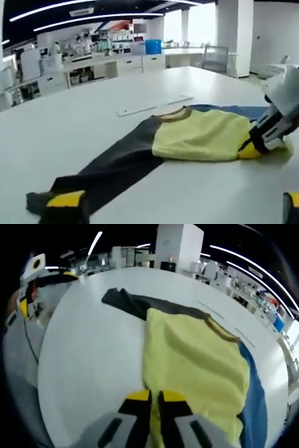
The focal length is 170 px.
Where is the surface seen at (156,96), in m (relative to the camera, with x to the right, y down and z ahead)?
(0.028, -0.061, 0.677)

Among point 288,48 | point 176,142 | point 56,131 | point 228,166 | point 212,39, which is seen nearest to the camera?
point 228,166

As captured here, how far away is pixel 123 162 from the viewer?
1.067 ft

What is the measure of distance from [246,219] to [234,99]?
20.50 inches

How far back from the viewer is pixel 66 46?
5632 mm

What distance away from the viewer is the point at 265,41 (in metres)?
4.072

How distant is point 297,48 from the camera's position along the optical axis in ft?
10.258

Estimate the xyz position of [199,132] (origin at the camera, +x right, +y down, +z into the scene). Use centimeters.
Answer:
(11.9, 4.9, 38.6)

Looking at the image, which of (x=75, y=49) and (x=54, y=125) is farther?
(x=75, y=49)

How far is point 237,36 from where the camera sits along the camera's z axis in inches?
148.52

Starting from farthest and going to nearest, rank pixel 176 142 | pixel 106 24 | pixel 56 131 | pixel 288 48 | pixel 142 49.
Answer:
pixel 106 24
pixel 288 48
pixel 142 49
pixel 56 131
pixel 176 142

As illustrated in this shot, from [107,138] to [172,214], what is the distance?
26.9cm

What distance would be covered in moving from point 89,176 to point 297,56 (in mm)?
5390

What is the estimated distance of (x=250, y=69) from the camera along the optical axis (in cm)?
477.8

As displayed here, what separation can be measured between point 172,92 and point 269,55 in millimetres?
5175

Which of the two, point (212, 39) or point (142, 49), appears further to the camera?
point (212, 39)

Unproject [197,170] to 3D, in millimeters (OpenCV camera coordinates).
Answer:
(87, 108, 290)

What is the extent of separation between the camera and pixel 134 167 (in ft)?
1.029

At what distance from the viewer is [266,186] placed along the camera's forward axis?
217 mm

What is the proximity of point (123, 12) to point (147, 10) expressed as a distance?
1092 millimetres

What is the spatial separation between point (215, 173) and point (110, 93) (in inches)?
24.27

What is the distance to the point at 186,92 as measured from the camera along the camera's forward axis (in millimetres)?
699

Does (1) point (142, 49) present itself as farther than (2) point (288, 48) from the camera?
No
